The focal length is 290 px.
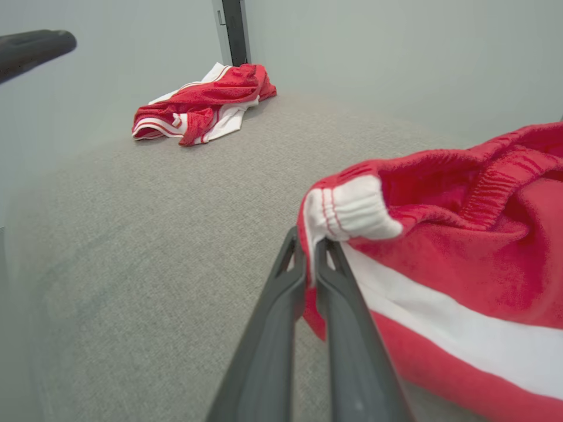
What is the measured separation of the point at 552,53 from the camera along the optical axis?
448 mm

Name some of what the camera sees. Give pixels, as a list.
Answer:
- white cuff [349,211]

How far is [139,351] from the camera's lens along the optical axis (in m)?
0.186

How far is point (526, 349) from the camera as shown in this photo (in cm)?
12.2

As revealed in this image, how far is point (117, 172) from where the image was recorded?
348 millimetres

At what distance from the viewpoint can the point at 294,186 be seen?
0.919 feet

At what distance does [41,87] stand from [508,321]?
88.5 centimetres

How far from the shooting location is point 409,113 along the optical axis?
69.6 cm

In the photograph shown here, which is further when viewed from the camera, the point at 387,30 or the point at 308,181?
the point at 387,30

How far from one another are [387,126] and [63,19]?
707 millimetres

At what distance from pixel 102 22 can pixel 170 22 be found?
152 millimetres

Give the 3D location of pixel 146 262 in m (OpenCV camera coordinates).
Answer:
(-0.107, 0.041, 0.237)

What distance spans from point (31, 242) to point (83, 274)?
9.4 centimetres

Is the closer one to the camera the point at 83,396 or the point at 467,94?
the point at 83,396

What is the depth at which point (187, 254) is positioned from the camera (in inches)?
9.24

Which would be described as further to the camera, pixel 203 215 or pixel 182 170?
pixel 182 170

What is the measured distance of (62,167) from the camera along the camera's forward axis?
38.3 centimetres

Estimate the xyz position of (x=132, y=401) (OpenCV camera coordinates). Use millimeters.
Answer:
(-84, 108, 166)
